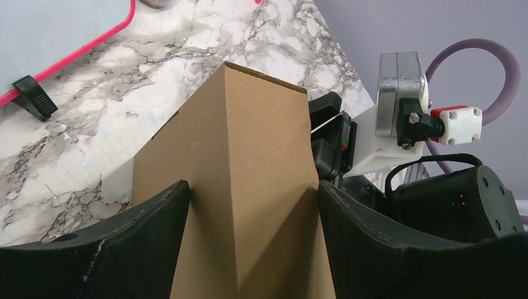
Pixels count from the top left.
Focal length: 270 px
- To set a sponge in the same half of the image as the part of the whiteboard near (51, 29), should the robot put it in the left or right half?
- Left
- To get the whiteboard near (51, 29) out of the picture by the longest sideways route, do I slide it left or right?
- Right
